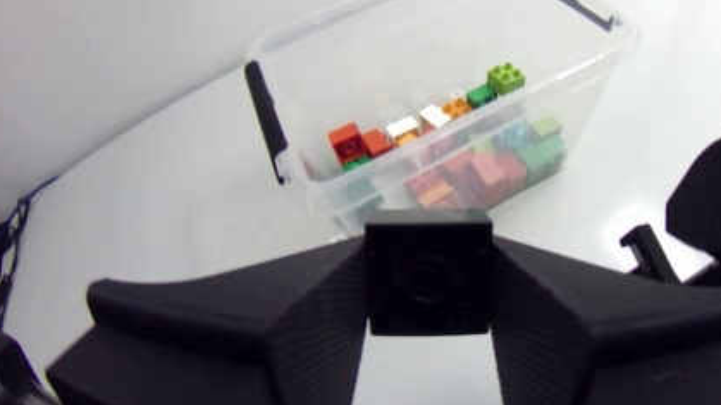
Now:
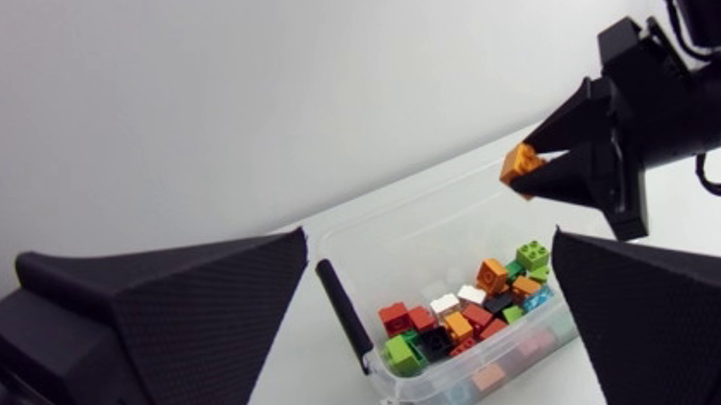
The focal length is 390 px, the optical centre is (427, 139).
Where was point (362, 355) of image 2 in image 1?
[275, 158]
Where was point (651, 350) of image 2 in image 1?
on the gripper
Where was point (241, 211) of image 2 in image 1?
[203, 52]
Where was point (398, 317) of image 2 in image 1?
[349, 140]
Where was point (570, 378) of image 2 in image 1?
[542, 219]
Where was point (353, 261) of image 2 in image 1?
[297, 71]
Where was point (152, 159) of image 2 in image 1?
[110, 10]
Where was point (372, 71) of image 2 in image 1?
out of view
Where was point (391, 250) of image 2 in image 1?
[340, 60]
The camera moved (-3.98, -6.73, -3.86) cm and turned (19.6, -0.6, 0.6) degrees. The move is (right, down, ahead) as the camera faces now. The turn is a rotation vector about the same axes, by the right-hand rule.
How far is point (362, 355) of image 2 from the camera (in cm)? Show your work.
Match in image 1: (275, 158)
Lens distortion: too large to triangulate
Estimated depth ≈ 24.3 cm
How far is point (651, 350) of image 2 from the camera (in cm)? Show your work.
Match in image 1: it moves with the camera, so can't triangulate
Estimated depth ≈ 5.6 cm
